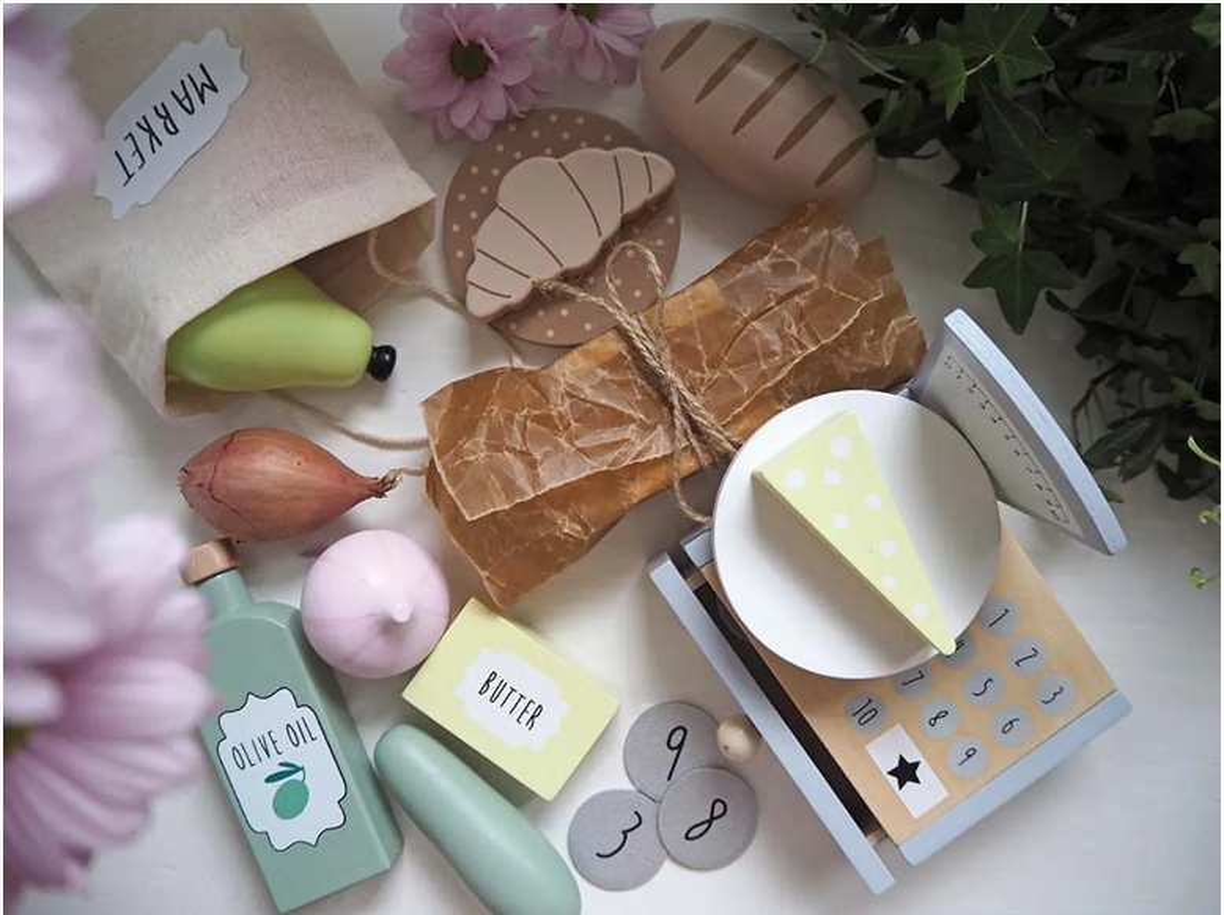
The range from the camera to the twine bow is 54 centimeters.
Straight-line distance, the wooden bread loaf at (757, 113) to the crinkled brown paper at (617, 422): 10 centimeters.
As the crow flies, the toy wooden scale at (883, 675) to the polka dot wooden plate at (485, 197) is 19 centimeters.
